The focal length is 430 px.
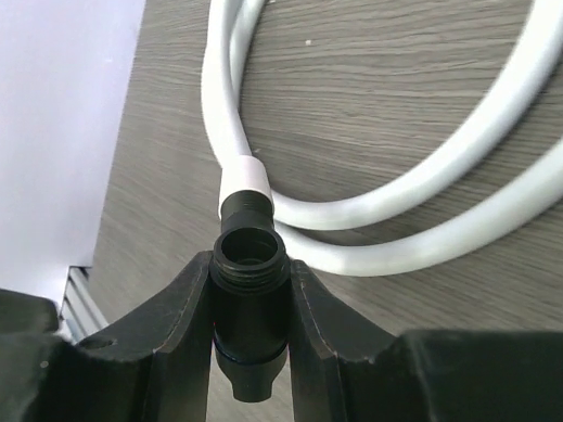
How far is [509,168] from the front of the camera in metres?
0.160

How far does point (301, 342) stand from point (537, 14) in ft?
0.450

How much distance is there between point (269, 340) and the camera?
0.131m

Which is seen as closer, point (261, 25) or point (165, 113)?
point (261, 25)

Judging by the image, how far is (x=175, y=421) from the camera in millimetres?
72

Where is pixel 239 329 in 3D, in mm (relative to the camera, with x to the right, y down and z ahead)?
(-13, 35, 126)

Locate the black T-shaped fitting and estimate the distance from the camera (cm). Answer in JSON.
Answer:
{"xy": [248, 286], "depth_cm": 11.9}

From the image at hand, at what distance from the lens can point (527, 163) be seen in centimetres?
15.5

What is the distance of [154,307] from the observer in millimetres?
95

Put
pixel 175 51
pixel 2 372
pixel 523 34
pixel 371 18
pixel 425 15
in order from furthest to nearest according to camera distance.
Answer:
1. pixel 175 51
2. pixel 371 18
3. pixel 425 15
4. pixel 523 34
5. pixel 2 372

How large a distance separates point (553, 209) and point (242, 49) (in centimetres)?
21.7

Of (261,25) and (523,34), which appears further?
(261,25)

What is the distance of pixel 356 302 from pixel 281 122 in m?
0.119

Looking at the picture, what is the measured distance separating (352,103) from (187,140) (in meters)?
0.173

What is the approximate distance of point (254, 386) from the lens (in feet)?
0.461

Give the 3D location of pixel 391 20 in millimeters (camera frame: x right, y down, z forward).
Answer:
(53, -93, 210)

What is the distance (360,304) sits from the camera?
203 millimetres

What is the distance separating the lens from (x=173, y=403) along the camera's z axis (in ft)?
0.230
